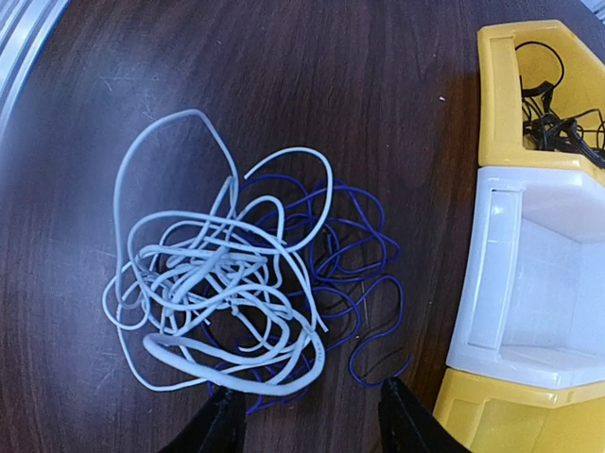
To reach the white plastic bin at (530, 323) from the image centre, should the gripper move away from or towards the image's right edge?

Towards

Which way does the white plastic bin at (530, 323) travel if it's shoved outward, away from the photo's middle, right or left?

Right

